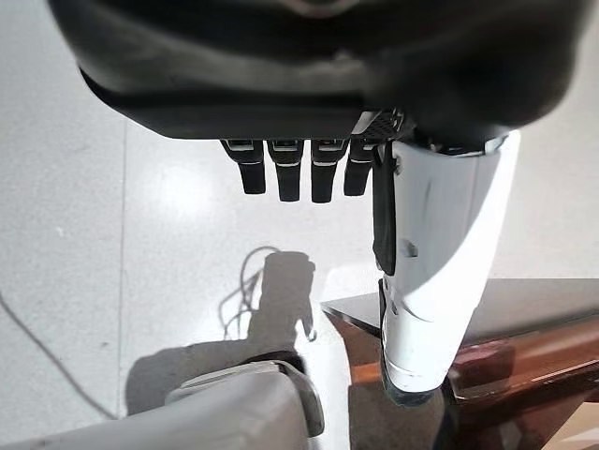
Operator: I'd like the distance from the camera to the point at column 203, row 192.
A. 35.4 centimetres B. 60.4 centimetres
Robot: B.
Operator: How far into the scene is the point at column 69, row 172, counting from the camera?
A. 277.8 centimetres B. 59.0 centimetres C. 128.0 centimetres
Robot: B.
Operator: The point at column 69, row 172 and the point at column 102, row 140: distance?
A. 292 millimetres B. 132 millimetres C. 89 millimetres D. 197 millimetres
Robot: C.
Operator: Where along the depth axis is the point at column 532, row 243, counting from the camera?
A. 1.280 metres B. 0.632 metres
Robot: B.
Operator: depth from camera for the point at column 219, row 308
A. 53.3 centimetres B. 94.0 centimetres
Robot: A.
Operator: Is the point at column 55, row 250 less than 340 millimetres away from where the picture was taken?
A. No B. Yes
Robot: A.
